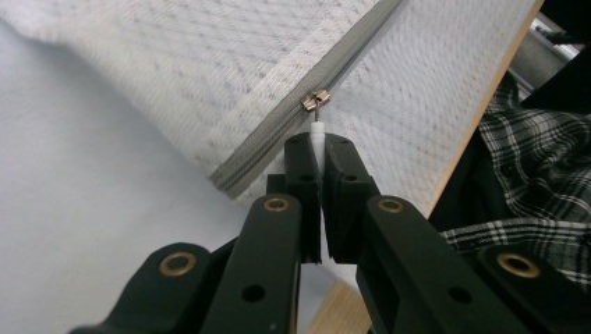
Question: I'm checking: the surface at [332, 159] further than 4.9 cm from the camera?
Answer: yep

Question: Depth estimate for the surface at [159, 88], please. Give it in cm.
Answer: Maybe 12.7 cm.

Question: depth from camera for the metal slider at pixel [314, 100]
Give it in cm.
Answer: About 13.3 cm from the camera.

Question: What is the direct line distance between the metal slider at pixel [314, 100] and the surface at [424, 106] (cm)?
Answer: My estimate is 7.9 cm.

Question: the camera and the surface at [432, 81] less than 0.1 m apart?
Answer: nope

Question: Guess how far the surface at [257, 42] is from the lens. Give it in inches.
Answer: It's about 5.5 in away.

